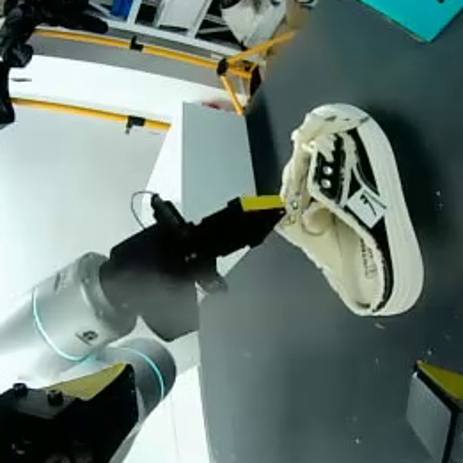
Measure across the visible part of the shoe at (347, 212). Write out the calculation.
Physical size ≈ 12.8 cm
Opposite edges: (279, 232), (404, 197)
Size in the image = √((404 - 279)² + (232 - 197)²) = 130 px
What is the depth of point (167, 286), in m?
0.323
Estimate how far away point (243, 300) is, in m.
0.670
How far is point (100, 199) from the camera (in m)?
1.799
